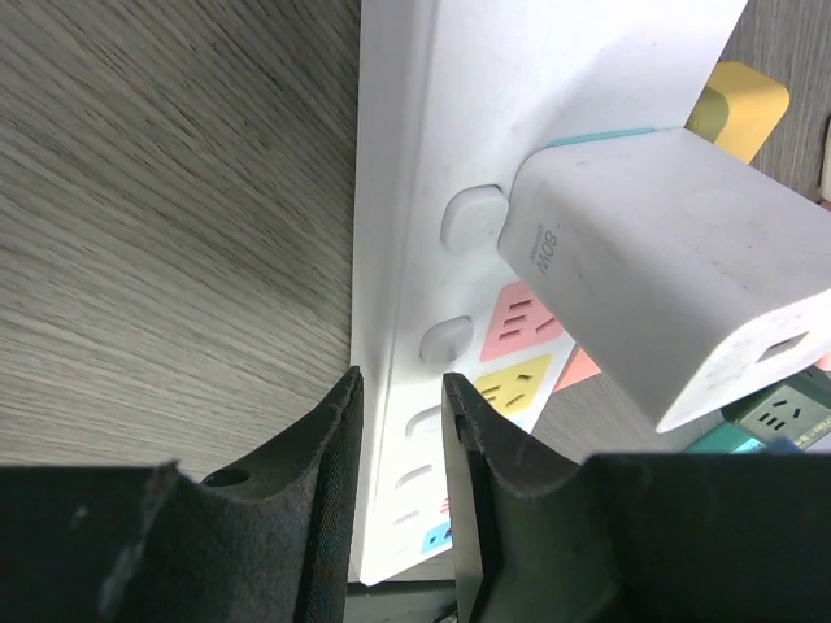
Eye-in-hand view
Under 0.55 metres from my fingertips to the dark green plug? (yes/no)

Yes.

Under 0.16 metres from my fingertips to the white socket strip at column 474, row 83? (yes/no)

Yes.

